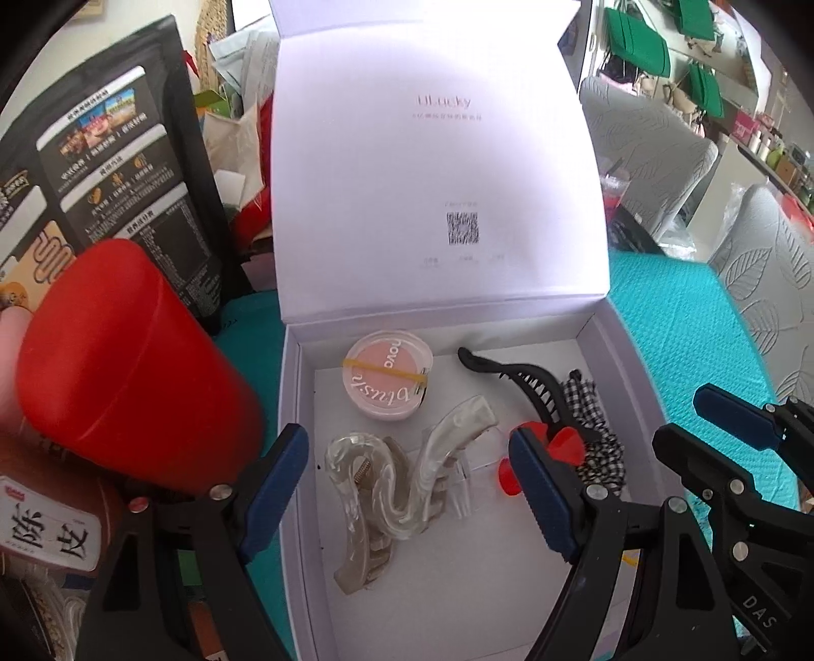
To grasp the pink blush compact, what opening width is needed, in cm? Round it. Digits only. 5
What distance is there between the pink blush compact at (385, 370) and the red canister at (145, 425), in cm? Round it. Digits only. 13
At what distance from the camera does the red canister appear, in cm? Round it. Digits only. 9
Can you tell how far the white box at (369, 177) is from the camera, in cm? Round it. Digits only. 16
